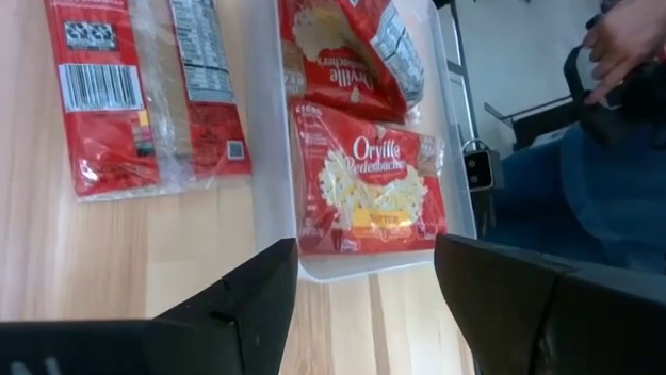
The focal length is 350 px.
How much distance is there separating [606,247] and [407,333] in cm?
53.6

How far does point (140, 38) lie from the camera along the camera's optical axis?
22.8 cm

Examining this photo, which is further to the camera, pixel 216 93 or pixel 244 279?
pixel 216 93

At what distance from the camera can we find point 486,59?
2.29 m

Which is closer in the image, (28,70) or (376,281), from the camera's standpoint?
(28,70)

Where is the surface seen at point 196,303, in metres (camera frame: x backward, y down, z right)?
(-0.068, 0.023, -0.027)

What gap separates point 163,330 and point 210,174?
21.9cm

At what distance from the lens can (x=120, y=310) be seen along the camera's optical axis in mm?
206

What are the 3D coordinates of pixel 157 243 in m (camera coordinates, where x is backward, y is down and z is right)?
(-0.226, 0.037, -0.116)

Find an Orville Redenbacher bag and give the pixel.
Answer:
[372,194]

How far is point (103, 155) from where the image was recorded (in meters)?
0.21

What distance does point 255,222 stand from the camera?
0.872 ft

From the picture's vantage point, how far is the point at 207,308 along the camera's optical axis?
65 mm

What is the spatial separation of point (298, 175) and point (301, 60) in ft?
0.30

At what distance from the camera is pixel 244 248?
0.26m

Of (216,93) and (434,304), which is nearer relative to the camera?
(216,93)

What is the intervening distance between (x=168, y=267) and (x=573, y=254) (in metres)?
0.79

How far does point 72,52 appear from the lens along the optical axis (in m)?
0.20
